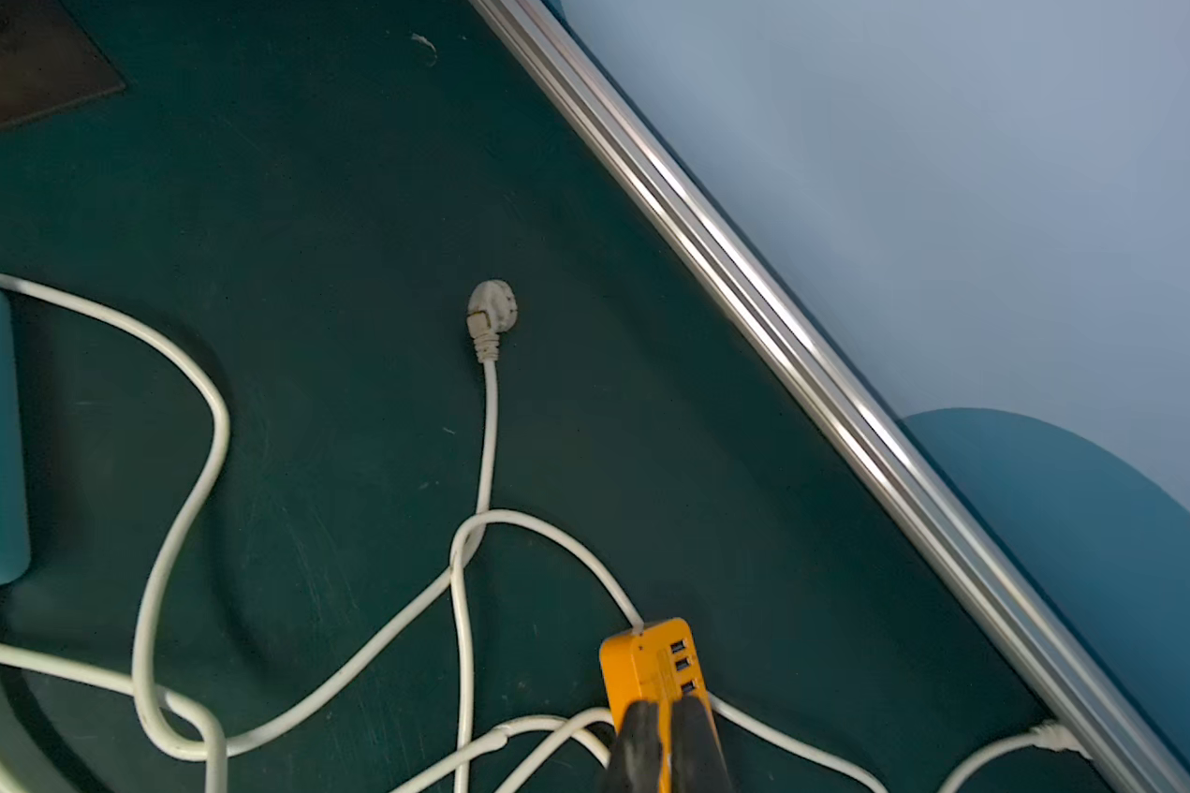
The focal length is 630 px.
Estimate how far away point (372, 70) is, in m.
0.522
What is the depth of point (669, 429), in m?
0.486
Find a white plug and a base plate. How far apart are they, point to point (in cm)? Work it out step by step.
White plug: pixel (492, 311), depth ≈ 44.9 cm
Base plate: pixel (43, 65), depth ≈ 42.7 cm
Gap across the image ≈ 33.8 cm
Depth gap = 44.9 - 42.7 = 2.2 cm
Straight-line distance = √(gap across the image² + depth gap²) = √(33.8² + 2.2²) = 33.9 cm
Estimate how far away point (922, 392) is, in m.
0.459
